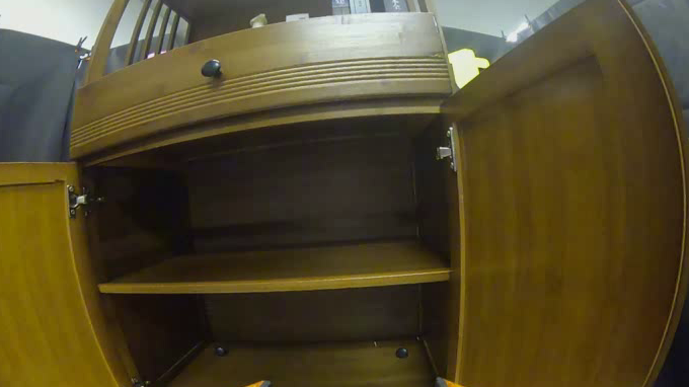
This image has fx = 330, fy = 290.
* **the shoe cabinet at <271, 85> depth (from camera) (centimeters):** 36.6
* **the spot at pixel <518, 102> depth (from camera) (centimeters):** 20.0
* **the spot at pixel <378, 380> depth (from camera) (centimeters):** 54.7
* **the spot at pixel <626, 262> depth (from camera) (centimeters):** 10.3
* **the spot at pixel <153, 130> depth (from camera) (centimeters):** 37.5
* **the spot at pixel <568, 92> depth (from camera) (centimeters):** 14.0
